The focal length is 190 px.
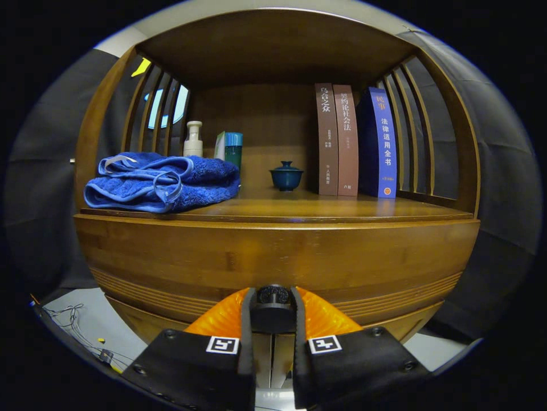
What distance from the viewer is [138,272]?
0.445ft

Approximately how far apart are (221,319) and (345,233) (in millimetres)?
106

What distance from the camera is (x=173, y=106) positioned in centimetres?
34.8

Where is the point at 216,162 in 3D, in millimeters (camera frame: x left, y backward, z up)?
(70, -220, 61)

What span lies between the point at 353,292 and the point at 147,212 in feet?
0.66

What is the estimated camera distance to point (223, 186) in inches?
10.07

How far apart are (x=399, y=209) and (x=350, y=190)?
0.15 m

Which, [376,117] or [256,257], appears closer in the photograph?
[256,257]

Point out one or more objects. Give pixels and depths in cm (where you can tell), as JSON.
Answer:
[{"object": "pale floor", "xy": [94, 326]}, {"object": "dark round drawer knob", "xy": [274, 295], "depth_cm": 11.8}, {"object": "countertop", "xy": [305, 209]}]

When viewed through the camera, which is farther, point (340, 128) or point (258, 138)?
point (258, 138)

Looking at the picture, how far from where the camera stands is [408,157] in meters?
0.29

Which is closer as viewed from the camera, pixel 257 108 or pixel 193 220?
pixel 193 220

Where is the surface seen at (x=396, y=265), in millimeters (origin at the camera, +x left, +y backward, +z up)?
(-108, -130, -59)

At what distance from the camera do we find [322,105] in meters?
0.30

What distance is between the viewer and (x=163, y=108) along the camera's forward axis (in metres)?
0.31

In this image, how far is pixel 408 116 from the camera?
255 mm

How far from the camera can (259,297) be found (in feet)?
0.40

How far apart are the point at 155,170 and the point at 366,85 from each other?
56.7 centimetres
